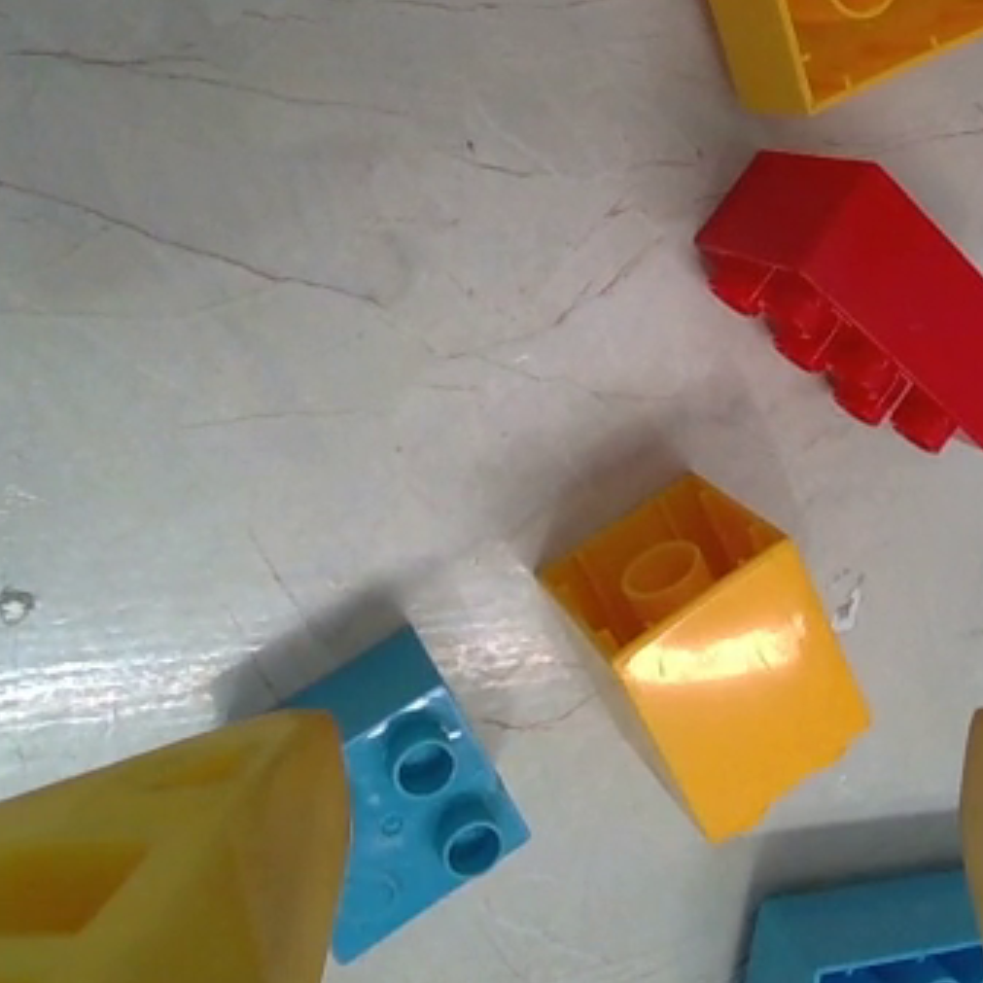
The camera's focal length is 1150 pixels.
How much should the hand move in the plane normal to the approach direction to point right at the blue plate @ [879, 964]?
right: 41 millimeters; down: 115 millimeters
how far in front of the tool tip is the yellow lego @ [704, 657], along the approach
58 millimeters
With 100 millimeters more along my pointing direction, would I still be short of the blue plate @ [879, 964]? (Y/N)
N
